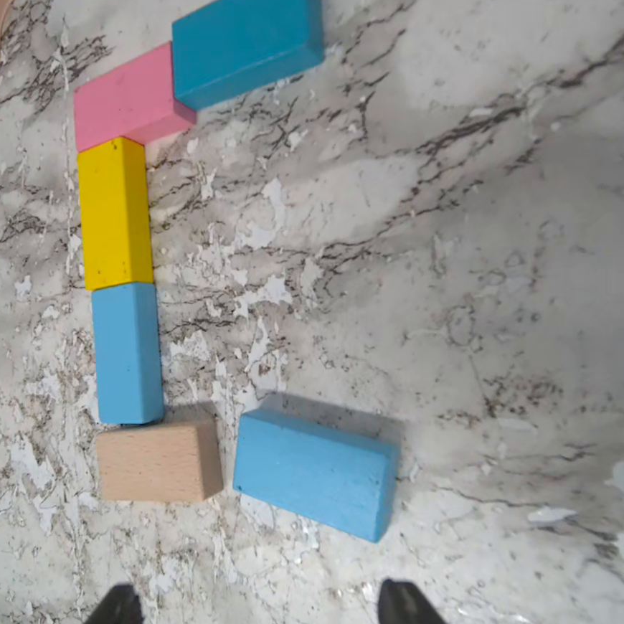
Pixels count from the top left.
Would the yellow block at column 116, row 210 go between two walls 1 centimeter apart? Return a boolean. false
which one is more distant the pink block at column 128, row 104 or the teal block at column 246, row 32 the pink block
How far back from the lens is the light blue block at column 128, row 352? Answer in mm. about 213 millimeters
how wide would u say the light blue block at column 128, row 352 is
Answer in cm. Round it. about 3 centimeters
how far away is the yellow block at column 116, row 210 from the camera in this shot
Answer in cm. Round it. about 21 centimeters
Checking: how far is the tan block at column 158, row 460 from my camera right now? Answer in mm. about 205 millimeters
